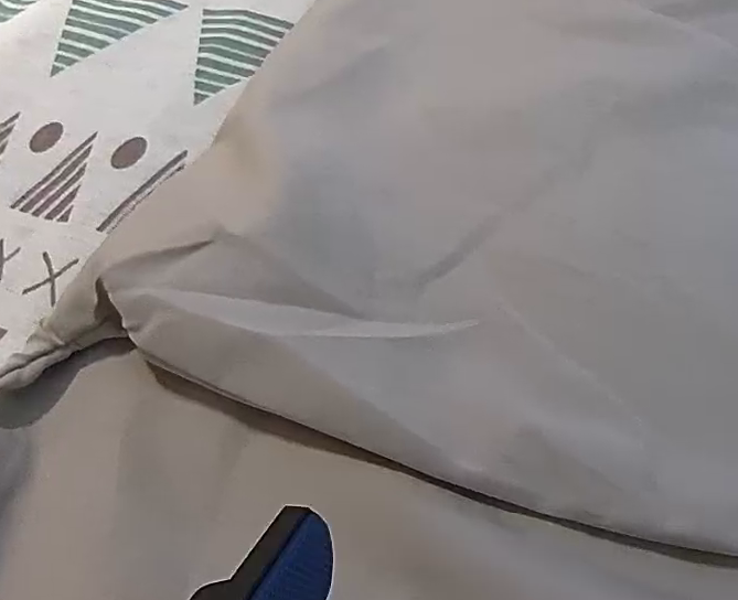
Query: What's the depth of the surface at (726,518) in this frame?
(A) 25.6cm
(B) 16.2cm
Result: (B) 16.2cm
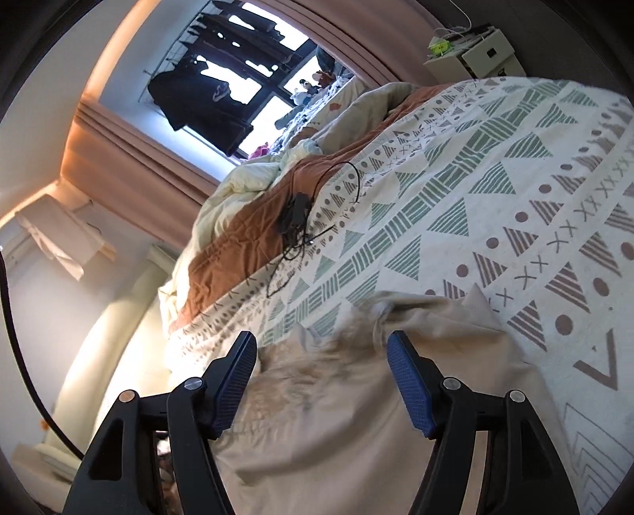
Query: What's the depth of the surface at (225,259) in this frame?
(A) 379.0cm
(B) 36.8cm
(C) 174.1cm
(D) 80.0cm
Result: (D) 80.0cm
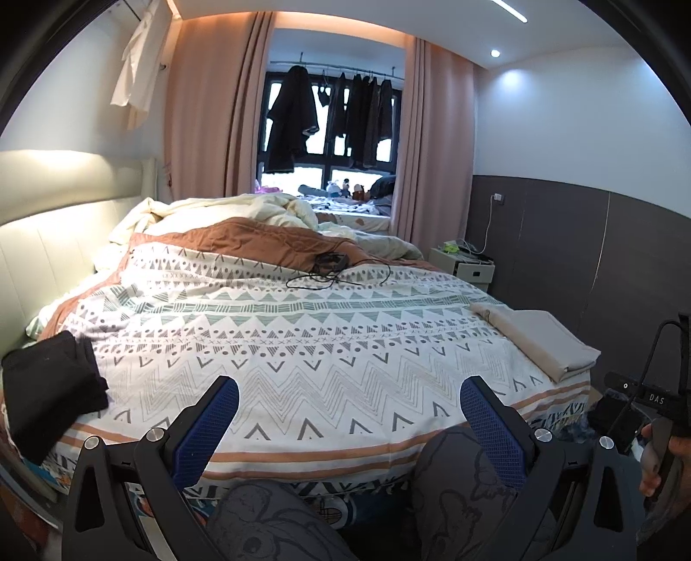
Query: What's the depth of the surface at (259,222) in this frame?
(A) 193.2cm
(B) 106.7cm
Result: (B) 106.7cm
